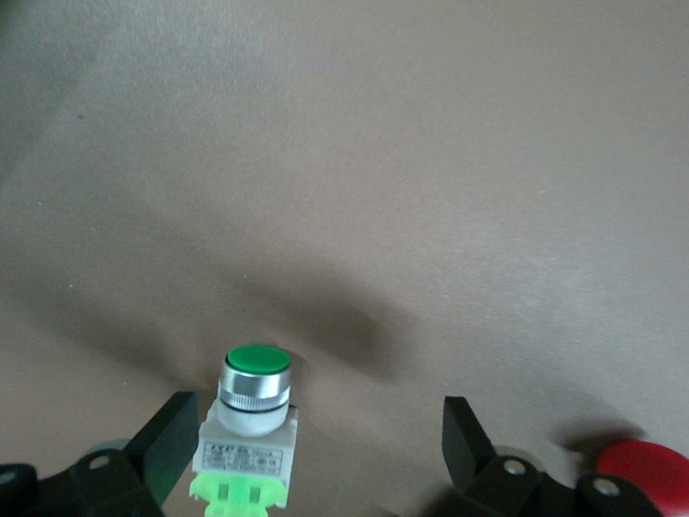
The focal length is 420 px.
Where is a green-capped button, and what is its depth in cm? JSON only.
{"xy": [259, 360], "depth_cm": 16.1}
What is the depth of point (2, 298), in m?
0.167
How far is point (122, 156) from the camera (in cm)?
16.0
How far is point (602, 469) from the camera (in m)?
0.184
